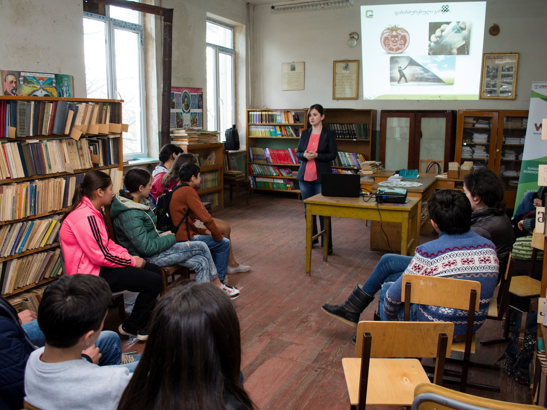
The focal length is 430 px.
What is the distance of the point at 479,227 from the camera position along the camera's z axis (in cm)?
265

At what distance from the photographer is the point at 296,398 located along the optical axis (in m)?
2.21

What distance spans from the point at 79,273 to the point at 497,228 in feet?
7.79

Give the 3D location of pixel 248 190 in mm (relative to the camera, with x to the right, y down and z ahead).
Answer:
(-422, -247, 7328)

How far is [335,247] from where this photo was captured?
15.9 ft

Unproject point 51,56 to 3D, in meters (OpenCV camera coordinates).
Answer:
(-2.22, -1.49, 4.29)

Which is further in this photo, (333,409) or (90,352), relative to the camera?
(333,409)

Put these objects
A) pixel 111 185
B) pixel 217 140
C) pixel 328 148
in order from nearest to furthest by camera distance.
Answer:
pixel 111 185
pixel 328 148
pixel 217 140

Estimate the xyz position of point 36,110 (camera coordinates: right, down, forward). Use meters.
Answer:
(-1.62, -0.65, 2.93)

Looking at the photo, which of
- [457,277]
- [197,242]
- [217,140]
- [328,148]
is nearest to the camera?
[457,277]

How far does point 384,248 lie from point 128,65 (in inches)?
160

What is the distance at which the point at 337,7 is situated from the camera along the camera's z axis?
7305mm

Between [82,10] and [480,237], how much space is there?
4509 mm

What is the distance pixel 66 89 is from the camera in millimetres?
4445

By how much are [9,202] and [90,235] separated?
2.54ft

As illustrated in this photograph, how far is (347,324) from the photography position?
3018 millimetres

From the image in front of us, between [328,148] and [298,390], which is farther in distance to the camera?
[328,148]

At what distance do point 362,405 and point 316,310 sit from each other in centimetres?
179

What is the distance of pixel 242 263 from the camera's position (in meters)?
4.34

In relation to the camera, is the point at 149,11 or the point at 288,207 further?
the point at 288,207

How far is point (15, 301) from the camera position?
291 cm

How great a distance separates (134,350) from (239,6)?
6.71m

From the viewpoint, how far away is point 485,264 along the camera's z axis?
6.59 ft
